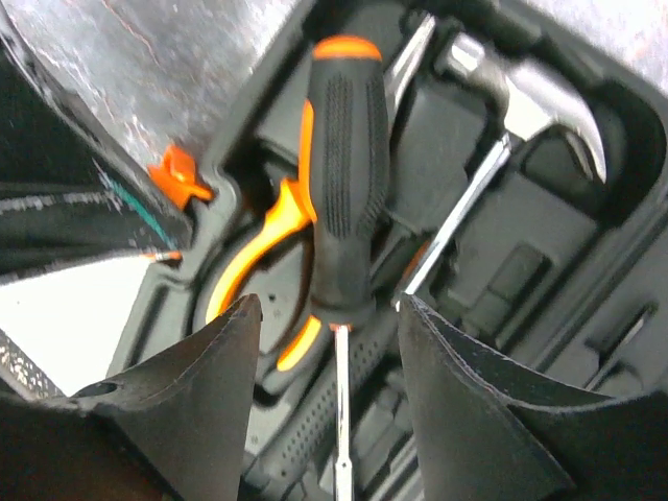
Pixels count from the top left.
Compute the depth of the surface at (371, 442) in camera coordinates. Use millimeters.
Approx. 202 millimeters.
How far does the surface at (436, 230) lie from the point of view of this shot, in millimeters?
Approx. 174 millimeters.
What is the Euclidean distance between the surface at (433, 62) and the surface at (532, 210), in millimeters?
Approx. 67 millimeters.
I'd like to know the distance between the surface at (666, 332) and the surface at (491, 69). Use millimeters.
Approx. 124 millimeters.
Please verify whether the lens is less than 400 millimeters from the surface at (433, 62). (yes/no)
Yes.
Camera distance of the surface at (666, 332), in millimeters?
Approx. 177 millimeters.
What's the spatial distance between the surface at (217, 282) and the surface at (436, 230), in millimeters?
Approx. 90 millimeters.
